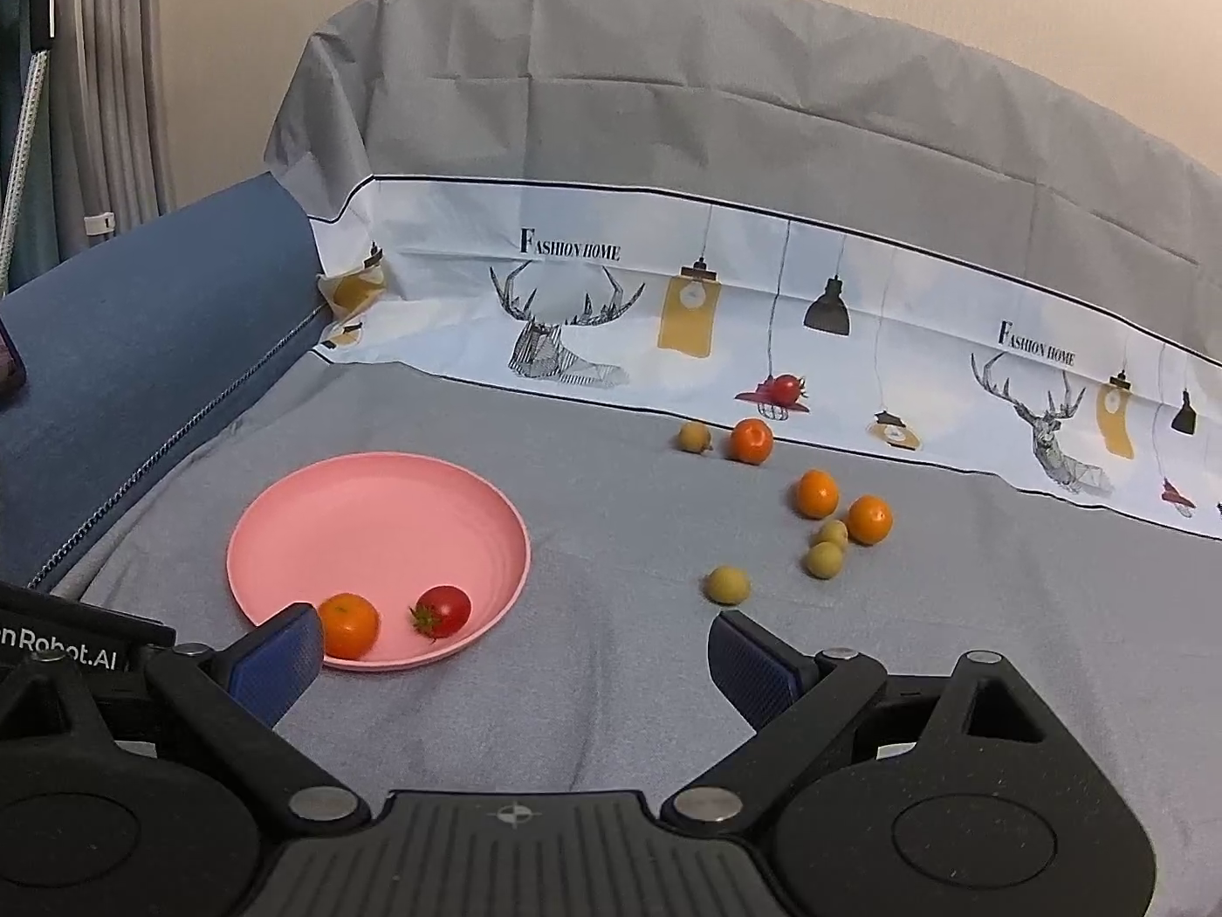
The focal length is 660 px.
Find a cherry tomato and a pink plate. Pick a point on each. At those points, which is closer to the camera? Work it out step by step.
Cherry tomato: pixel (443, 610), depth ~ 38.0 cm
Pink plate: pixel (385, 528), depth ~ 45.9 cm
Comparison: 38.0 < 45.9
Closer to the camera: cherry tomato
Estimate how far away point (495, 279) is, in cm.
76.4
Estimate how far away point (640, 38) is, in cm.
61.2
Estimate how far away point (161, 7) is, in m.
0.816
